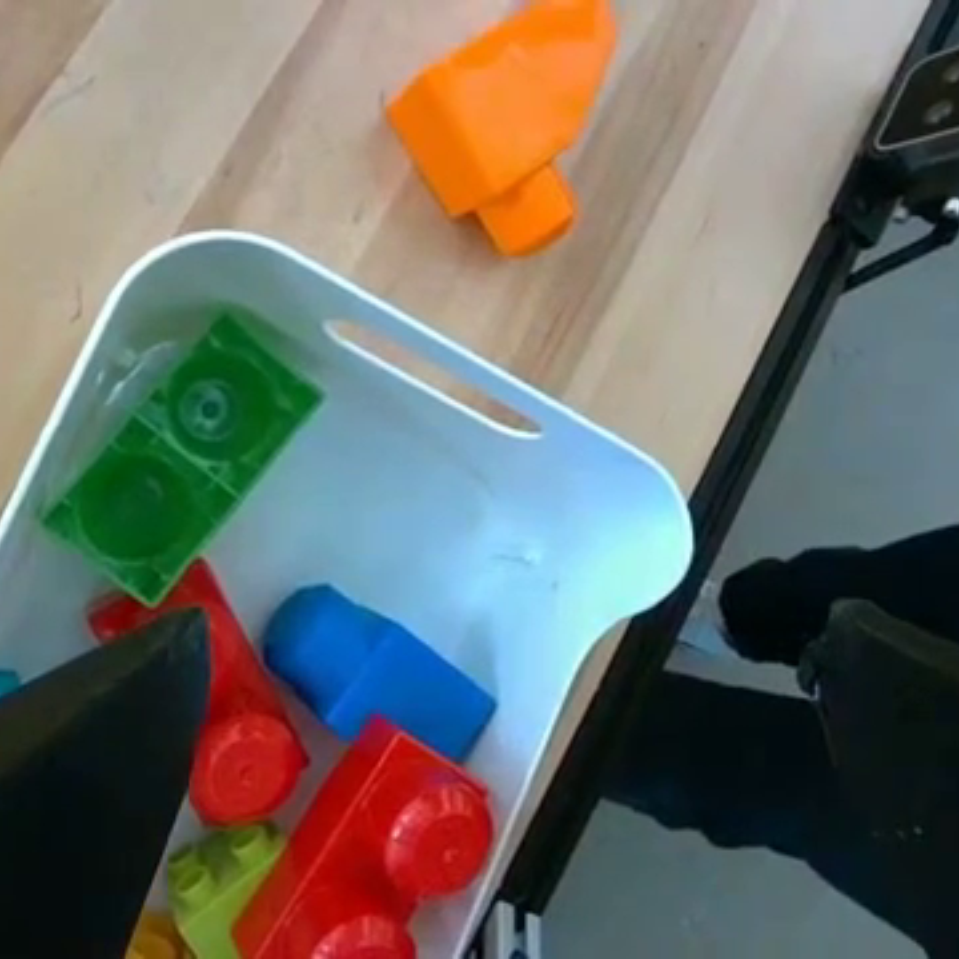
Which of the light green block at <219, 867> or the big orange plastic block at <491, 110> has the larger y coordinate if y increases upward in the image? the big orange plastic block
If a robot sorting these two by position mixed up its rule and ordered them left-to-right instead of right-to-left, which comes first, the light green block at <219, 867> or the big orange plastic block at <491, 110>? the light green block
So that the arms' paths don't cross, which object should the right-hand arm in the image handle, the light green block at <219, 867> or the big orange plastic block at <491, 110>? the big orange plastic block
